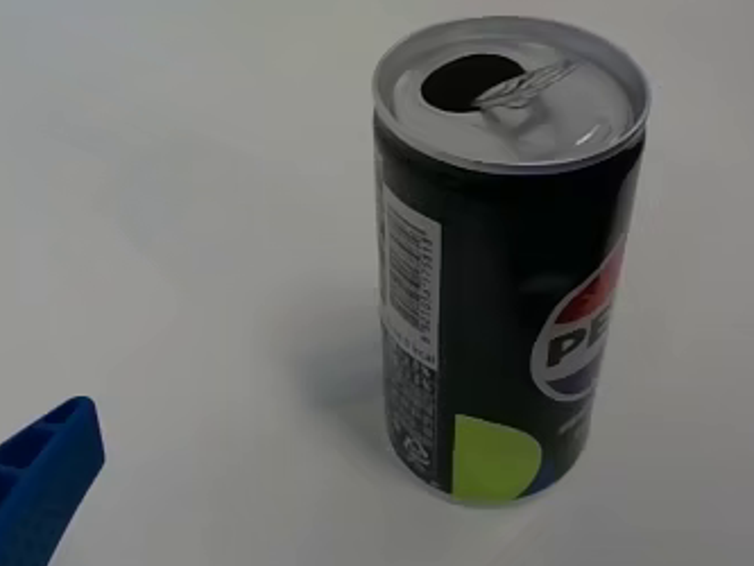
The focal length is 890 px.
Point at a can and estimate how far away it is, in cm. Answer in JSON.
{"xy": [506, 295], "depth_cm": 16.9}
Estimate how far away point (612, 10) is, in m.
0.412
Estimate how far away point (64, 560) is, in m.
0.199
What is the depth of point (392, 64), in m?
0.175
